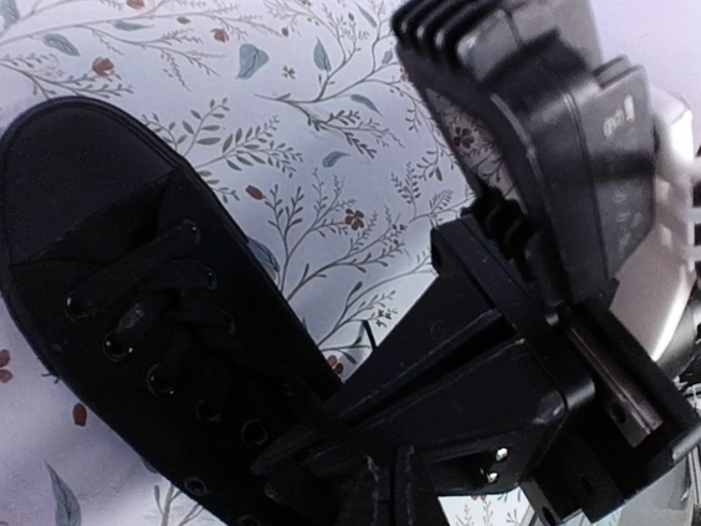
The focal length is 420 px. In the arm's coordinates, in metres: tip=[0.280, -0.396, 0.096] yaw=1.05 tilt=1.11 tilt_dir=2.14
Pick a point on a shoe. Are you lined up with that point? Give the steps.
Shoe: pixel (111, 250)
Where the gripper would land if lowered vertically: (244, 457)
Gap right in the picture: about -0.070 m
Gap up in the picture: about 0.053 m
Picture right, in the arm's axes = (cos(yaw), sin(yaw)) = (cos(1.05), sin(1.05)) = (0.498, 0.867)
Picture up, in the arm's axes = (-sin(yaw), cos(yaw)) = (-0.867, 0.498)
Move = gap right * picture right + gap up * picture up = -0.070 * (0.498, 0.867) + 0.053 * (-0.867, 0.498) = (-0.081, -0.034) m
Target = tip + move = (0.280, -0.396) + (-0.081, -0.034) = (0.199, -0.430) m
Distance to move = sqrt((-0.081)^2 + (-0.034)^2) = 0.088 m
Lined up (within 0.02 m)? 0.088 >= 0.02, so no
